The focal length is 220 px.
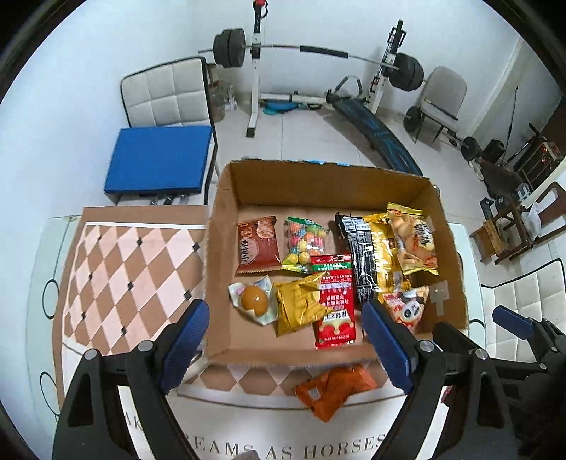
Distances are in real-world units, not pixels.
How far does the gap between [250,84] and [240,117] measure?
36.3 centimetres

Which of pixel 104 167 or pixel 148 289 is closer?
pixel 148 289

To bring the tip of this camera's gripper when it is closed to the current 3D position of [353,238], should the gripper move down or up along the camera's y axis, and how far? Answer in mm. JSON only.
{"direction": "up", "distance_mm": 38}

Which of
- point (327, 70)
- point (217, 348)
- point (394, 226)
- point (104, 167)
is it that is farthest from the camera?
point (327, 70)

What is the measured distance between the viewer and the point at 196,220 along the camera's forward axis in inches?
14.56

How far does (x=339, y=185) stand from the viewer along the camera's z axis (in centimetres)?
32.8

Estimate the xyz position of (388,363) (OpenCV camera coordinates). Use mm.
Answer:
(46, 54, 76)

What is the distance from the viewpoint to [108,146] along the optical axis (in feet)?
1.970

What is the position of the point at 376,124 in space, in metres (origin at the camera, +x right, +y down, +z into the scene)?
(0.728, -0.919, 1.432)

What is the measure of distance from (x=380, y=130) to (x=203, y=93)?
1332 millimetres

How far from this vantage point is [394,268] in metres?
0.300

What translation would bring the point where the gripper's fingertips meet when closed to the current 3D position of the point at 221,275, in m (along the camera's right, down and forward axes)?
(-0.082, 0.010, 0.142)

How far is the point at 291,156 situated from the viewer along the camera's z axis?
4.797ft

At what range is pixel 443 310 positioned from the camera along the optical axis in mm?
258

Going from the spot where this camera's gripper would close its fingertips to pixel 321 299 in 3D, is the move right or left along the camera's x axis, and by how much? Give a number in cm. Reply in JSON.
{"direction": "right", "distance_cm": 5.2}

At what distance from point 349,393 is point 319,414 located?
54 millimetres

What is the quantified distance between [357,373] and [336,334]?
0.229 ft

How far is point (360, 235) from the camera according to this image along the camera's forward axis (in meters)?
0.326

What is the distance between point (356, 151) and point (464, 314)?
62.85 inches

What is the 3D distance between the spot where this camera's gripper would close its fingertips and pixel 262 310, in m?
0.167

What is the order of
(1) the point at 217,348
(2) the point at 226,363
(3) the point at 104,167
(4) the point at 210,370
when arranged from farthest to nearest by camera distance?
(3) the point at 104,167 → (4) the point at 210,370 → (1) the point at 217,348 → (2) the point at 226,363

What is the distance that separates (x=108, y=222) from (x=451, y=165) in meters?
2.605

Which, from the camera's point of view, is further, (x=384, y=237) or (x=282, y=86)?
(x=282, y=86)

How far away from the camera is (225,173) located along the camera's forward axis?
11.13 inches

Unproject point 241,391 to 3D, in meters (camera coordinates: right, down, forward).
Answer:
(-0.063, 0.221, 0.259)

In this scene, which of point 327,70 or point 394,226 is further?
point 327,70

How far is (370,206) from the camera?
0.381m
